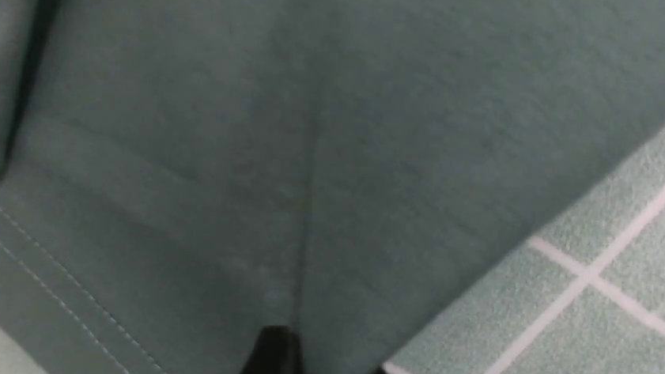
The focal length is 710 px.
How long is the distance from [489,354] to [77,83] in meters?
0.11

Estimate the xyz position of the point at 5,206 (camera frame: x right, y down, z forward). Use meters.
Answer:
(-0.077, 0.005, 0.164)

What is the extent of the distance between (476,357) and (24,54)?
119mm

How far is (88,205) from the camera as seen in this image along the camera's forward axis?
163 millimetres

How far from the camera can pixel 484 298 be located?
0.16m

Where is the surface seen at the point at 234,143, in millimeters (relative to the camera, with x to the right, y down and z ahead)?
(-21, -9, 152)

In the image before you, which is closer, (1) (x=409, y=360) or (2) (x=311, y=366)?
(2) (x=311, y=366)

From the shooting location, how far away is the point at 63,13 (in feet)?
0.48

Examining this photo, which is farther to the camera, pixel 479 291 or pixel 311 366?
pixel 479 291

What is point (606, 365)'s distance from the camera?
0.527ft

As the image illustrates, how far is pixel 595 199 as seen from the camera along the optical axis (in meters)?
0.14

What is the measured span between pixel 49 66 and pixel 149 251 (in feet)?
0.15

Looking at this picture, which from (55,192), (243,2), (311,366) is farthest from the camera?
(55,192)

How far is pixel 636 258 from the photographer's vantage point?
0.491 feet

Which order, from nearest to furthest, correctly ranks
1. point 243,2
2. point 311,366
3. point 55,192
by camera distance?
point 311,366 < point 243,2 < point 55,192

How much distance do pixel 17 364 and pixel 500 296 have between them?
11.9 cm

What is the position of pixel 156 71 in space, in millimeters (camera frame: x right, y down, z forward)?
(-37, -24, 149)

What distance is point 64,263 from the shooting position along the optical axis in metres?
0.17

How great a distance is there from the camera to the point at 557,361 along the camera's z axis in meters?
0.16

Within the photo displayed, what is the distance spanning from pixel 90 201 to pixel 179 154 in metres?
0.03

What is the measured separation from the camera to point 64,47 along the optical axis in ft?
0.49

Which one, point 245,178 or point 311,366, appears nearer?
point 311,366

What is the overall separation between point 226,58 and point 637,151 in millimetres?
83
